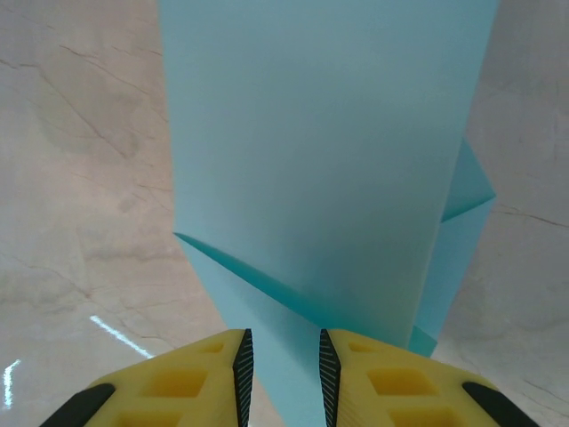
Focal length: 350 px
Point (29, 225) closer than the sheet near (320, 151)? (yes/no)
No.

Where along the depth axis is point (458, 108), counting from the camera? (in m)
0.10 m.

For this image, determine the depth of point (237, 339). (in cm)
8 cm.

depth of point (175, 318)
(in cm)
14 cm.

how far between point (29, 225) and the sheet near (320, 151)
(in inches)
6 in.

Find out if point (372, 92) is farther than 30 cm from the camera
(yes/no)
No.

